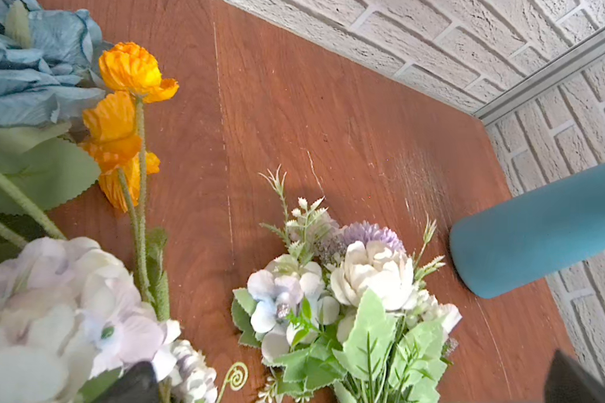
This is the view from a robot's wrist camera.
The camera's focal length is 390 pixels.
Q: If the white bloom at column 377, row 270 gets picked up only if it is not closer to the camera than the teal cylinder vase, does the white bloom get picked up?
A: No.
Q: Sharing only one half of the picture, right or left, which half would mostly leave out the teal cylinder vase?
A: Left.
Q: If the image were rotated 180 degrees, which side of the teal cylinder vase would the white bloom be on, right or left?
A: Right.
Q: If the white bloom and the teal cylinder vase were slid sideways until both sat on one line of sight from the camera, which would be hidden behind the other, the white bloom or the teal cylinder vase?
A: The teal cylinder vase.
